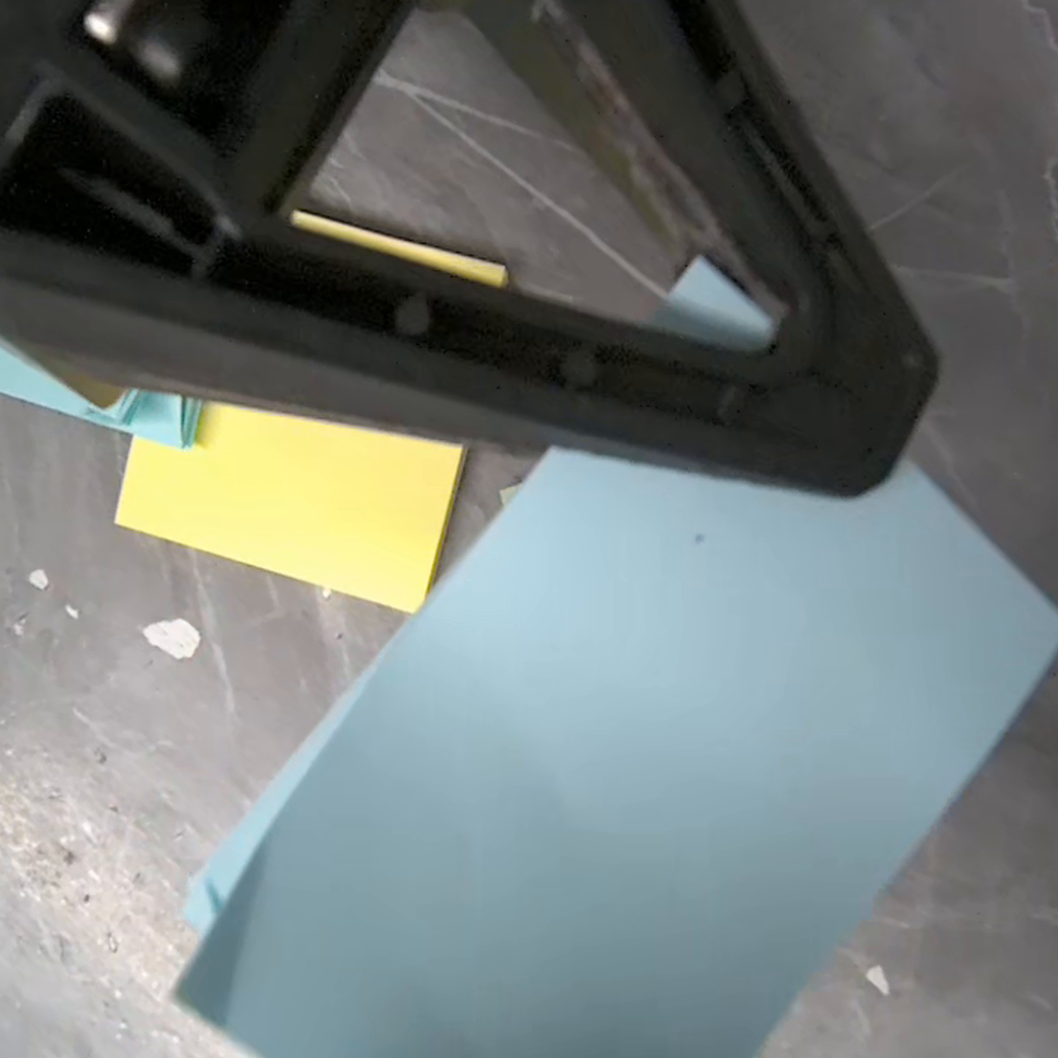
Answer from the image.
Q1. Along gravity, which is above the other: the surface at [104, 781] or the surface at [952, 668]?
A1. surface at [952, 668]

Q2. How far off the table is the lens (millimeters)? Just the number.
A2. 235

